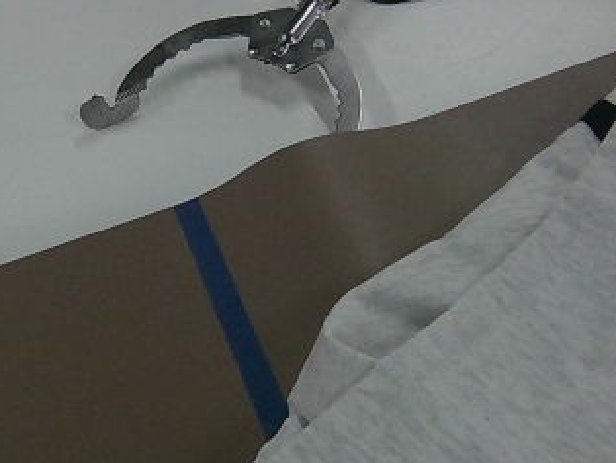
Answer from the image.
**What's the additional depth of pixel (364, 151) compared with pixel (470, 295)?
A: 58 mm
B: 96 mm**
A

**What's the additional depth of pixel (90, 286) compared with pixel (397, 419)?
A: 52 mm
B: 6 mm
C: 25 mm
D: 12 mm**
A

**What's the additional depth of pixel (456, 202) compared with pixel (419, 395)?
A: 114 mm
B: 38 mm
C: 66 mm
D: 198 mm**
C

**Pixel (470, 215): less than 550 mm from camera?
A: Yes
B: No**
A

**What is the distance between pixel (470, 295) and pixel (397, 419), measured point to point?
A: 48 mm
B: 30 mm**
A

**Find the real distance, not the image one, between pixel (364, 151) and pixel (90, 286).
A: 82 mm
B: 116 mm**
B

